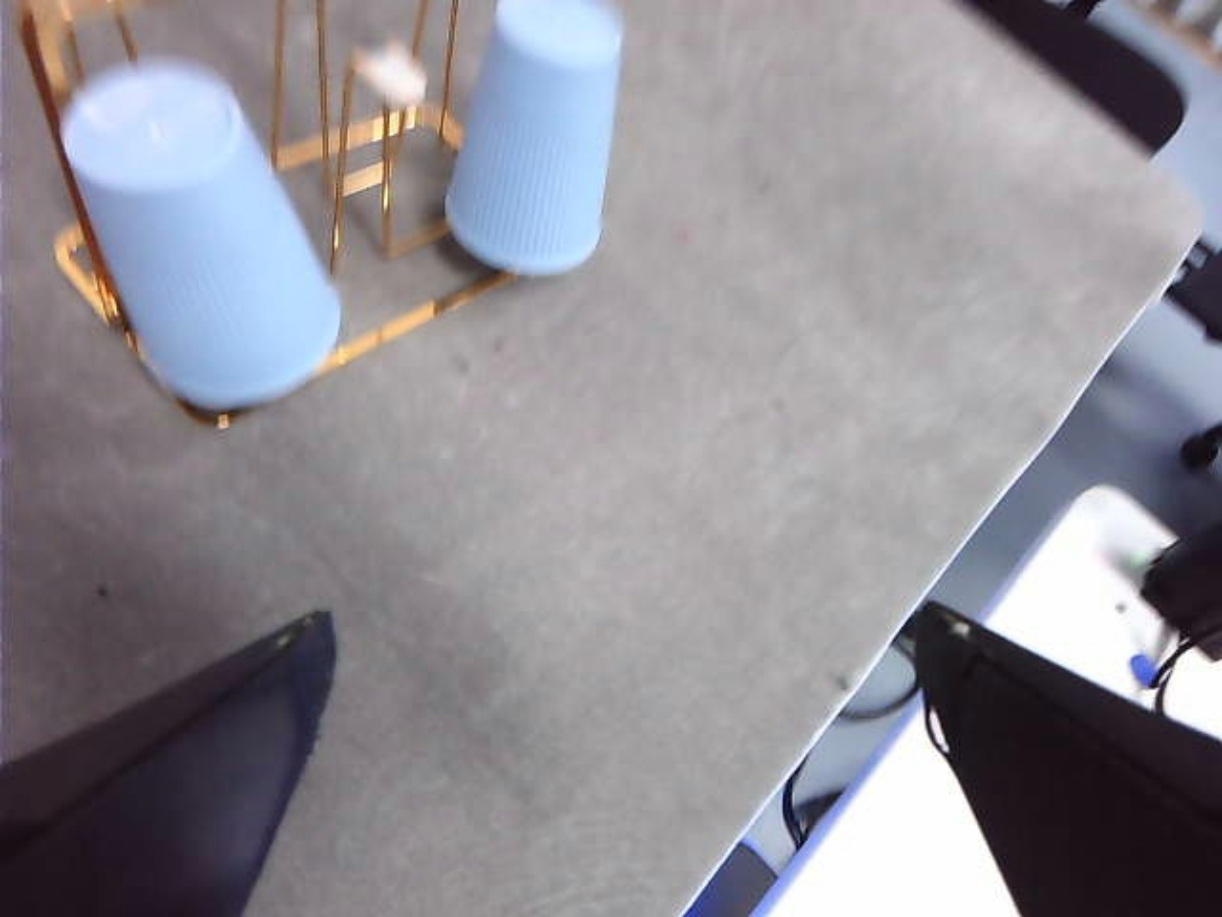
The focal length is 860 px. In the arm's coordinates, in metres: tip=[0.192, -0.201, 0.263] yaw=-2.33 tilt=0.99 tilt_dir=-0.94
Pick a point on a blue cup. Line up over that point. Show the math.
Blue cup: pixel (524, 201)
Spot straight below the gripper: (455, 897)
Gap right in the picture ≈ -0.007 m, after correcting for the viewing angle (in raw pixels, the point is right of the landing spot)
Gap up in the picture ≈ 0.286 m
Picture right, in the arm's axes = (cos(yaw), sin(yaw)) = (cos(-2.33), sin(-2.33)) = (-0.688, -0.725)
Picture up, in the arm's axes = (-sin(yaw), cos(yaw)) = (0.725, -0.688)
Move = gap right × picture right + gap up × picture up = -0.007 × (-0.688, -0.725) + 0.286 × (0.725, -0.688) = (0.212, -0.192) m
New position = tip + move = (0.192, -0.201) + (0.212, -0.192) = (0.404, -0.393) m
Distance to move = √(0.212² + (-0.192)²) = 0.286 m
Lined up before moving (within 0.02 m)? 0.286 ≥ 0.02, so no
